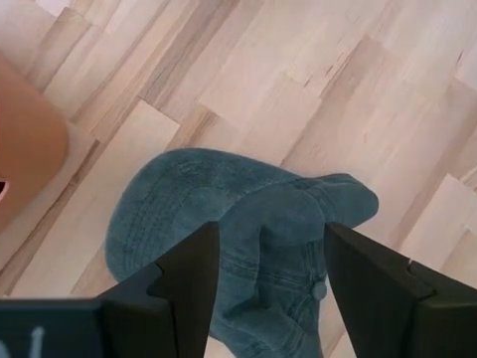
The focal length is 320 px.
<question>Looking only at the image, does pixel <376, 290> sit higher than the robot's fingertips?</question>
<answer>No</answer>
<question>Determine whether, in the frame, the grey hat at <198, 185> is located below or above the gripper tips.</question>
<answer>Above</answer>
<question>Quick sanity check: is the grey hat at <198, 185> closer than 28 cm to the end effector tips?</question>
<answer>Yes</answer>
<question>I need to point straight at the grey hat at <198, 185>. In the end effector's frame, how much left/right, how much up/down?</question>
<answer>4.7 cm to the left, then 3.4 cm down</answer>
